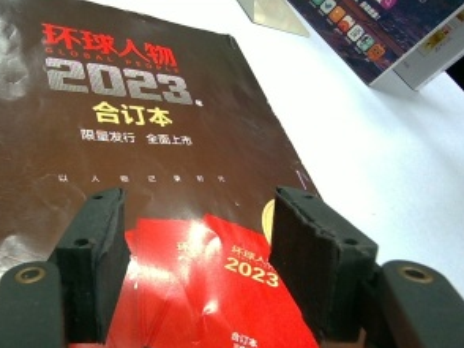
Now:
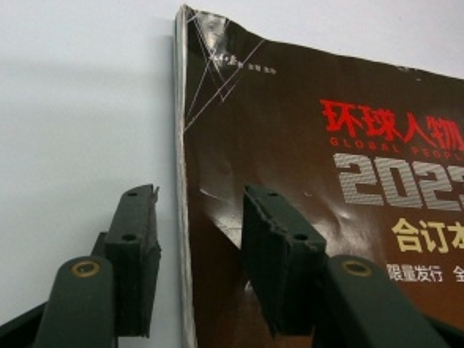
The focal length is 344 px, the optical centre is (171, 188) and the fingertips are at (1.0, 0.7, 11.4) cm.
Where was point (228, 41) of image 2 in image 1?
out of view
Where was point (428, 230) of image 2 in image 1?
[128, 110]
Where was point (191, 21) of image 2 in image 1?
out of view
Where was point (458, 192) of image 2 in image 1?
[162, 89]
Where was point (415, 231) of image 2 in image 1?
[115, 110]
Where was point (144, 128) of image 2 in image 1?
out of view
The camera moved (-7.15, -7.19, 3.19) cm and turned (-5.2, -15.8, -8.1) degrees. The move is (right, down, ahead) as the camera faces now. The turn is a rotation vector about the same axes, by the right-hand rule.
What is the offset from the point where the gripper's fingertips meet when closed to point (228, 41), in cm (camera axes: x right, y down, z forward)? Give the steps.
In image 1: out of view, so can't triangulate
Depth by eye ≈ 14.9 cm
Right of the camera = (x − centre x) × depth ÷ focal length = (228 − 171) × 14.9 ÷ 344 = 2.5 cm
Down from the camera = (y − centre y) × depth ÷ focal length = (41 − 188) × 14.9 ÷ 344 = -6.4 cm
From the fingertips = (right, down, depth) − fingertips = (2.5, -6.4, 14.9) − (1.0, 0.7, 11.4) = (1.5, -7.1, 3.5) cm
Between the fingers? no
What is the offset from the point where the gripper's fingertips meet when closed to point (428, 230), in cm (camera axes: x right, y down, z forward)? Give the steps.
In image 1: (128, 110)
Lens distortion: small
Without the rotation = (128, 110) rotated by (5.2, 15.8, 8.1) degrees = (238, 77)
Disparity in x = 238 − 428 = -190 px
Pixels from centre = 238 − 171 = 67 px
Depth = (focal length × move right − pixels from centre × move ahead) ÷ disparity = (344 × (-7.15) − 67 × 3.19) ÷ (-190) = (-2459.6 − 213.73) ÷ (-190) = -2673.33 ÷ (-190) = 14.1 cm
Right of the camera ≈ 10.7 cm
Down from the camera ≈ 1.7 cm
From the fingertips = (right, down, depth) − fingertips = (10.7, 1.7, 14.1) − (1.0, 0.7, 11.4) = (9.7, 1.0, 2.7) cm
Between the fingers? no
